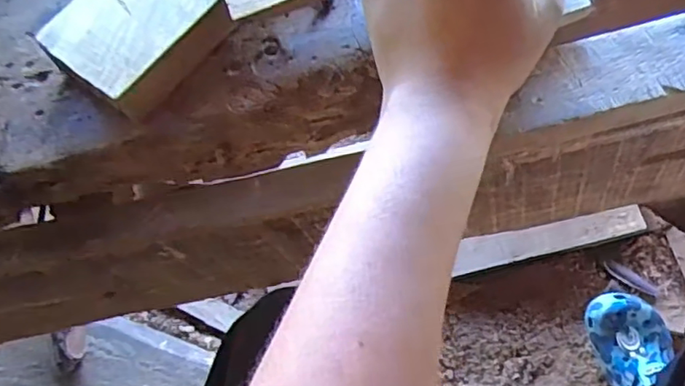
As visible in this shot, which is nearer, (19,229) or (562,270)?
(19,229)

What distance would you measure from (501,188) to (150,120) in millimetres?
212

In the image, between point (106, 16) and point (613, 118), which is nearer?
point (613, 118)

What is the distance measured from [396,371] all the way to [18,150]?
0.865ft

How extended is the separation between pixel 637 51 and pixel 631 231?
683mm

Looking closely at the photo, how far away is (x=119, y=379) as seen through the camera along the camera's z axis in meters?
0.989

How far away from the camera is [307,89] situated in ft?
1.131

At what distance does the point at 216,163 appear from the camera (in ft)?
1.155

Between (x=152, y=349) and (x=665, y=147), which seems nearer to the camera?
(x=665, y=147)

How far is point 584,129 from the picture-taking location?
1.020 ft

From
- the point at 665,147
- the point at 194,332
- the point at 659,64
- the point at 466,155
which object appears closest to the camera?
the point at 466,155

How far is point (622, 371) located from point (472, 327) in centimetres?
24.0

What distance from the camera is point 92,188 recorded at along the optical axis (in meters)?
0.358

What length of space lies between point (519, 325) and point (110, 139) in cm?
76.8

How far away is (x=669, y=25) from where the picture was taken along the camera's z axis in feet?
1.011

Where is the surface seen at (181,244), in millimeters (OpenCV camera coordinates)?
(-95, 31, 363)

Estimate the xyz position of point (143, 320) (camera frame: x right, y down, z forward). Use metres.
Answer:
(-0.335, 0.218, 1.044)

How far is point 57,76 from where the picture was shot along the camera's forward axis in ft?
1.241

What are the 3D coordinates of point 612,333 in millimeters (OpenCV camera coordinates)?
(405, 211, 827)

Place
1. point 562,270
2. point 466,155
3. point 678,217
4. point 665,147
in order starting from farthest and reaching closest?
1. point 562,270
2. point 678,217
3. point 665,147
4. point 466,155

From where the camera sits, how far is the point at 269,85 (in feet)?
1.143

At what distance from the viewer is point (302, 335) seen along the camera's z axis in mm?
220

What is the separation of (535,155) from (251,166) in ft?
0.547
